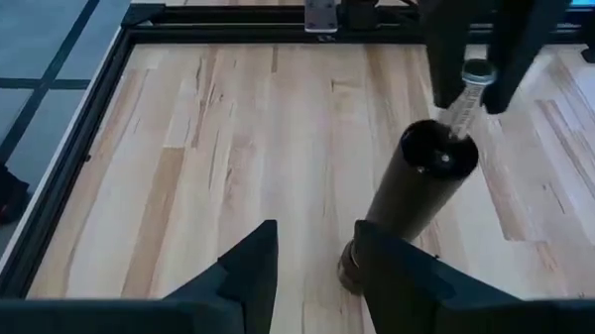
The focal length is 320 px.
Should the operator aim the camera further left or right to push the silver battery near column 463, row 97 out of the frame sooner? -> left
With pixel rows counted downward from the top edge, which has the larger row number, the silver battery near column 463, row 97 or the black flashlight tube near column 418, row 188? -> the black flashlight tube
